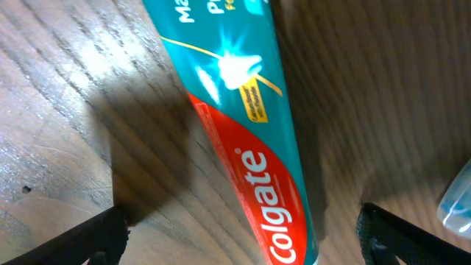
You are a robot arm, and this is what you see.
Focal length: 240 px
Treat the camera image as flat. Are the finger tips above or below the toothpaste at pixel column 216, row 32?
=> below
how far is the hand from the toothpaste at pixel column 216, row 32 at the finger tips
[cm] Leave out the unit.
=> 7.0
